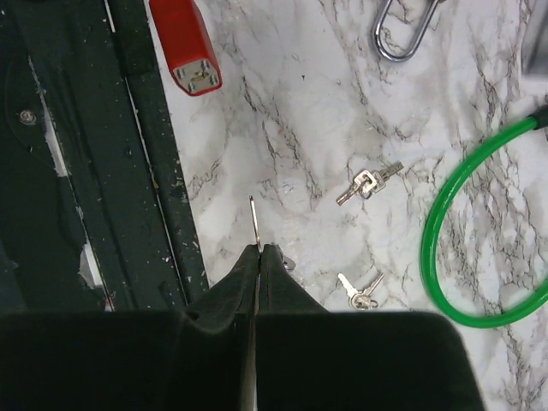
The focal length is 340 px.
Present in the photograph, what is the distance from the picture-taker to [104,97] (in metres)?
0.268

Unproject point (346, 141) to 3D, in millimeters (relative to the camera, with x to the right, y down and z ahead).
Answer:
(64, -60, 310)

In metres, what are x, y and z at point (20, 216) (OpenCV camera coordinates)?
(-0.206, 0.007, 0.267)

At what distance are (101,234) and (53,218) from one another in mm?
38

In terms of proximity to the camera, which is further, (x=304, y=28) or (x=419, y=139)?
(x=419, y=139)

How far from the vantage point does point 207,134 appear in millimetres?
286

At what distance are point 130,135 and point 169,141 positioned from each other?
0.031 m

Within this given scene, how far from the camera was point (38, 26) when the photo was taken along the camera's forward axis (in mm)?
250

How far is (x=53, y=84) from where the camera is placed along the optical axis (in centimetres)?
25.7

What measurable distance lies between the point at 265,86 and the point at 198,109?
60 millimetres

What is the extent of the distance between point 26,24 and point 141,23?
3.17 inches

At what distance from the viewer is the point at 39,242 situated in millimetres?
273

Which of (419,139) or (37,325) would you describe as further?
(419,139)

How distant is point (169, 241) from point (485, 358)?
37.4 cm

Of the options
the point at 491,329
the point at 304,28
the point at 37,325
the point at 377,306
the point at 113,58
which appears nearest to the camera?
the point at 37,325

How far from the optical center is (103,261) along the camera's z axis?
286 millimetres

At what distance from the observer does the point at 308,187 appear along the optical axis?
0.310 metres

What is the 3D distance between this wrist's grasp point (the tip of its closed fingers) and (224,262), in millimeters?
165

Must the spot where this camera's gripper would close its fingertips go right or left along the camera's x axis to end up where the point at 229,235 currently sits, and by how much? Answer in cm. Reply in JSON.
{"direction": "left", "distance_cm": 3.6}

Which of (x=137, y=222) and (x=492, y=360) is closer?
(x=137, y=222)

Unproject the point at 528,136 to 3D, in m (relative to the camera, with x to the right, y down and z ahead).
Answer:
(0.263, -0.074, 0.345)

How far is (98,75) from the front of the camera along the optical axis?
0.867ft

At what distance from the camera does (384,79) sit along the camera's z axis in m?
0.307

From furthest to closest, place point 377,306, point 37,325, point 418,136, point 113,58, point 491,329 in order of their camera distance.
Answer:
point 491,329 > point 377,306 > point 418,136 > point 113,58 > point 37,325

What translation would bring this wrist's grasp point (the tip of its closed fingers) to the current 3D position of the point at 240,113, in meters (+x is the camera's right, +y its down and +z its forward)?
(-0.025, -0.100, 0.139)

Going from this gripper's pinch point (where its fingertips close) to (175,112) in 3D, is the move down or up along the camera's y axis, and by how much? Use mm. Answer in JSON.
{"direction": "up", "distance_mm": 98}

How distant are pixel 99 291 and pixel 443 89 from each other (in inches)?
14.38
